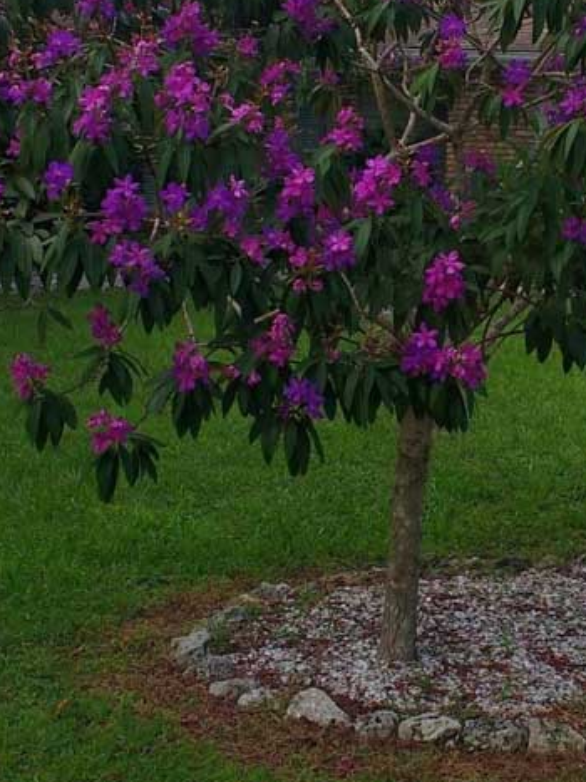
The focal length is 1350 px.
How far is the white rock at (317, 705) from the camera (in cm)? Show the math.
Endpoints: (287, 705), (350, 720)
Actual size ≈ 20.3 cm
Size in the image = √((350 − 287)² + (720 − 705)²) = 65 px
Distance from the camera = focal length × actual size ÷ size in the image = 1350 × 20.3 ÷ 65 = 421.6 cm
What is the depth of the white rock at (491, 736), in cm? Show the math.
Endpoints: (462, 735), (527, 737)
Actual size ≈ 19.9 cm
Size in the image = √((527 − 462)² + (737 − 735)²) = 65 px
Distance from the camera = focal length × actual size ÷ size in the image = 1350 × 19.9 ÷ 65 = 413.3 cm
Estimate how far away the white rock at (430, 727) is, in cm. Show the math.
Endpoints: (398, 729), (461, 729)
Actual size ≈ 19.3 cm
Size in the image = 461 − 398 = 63 px
Distance from the camera = focal length × actual size ÷ size in the image = 1350 × 19.3 ÷ 63 = 413.6 cm
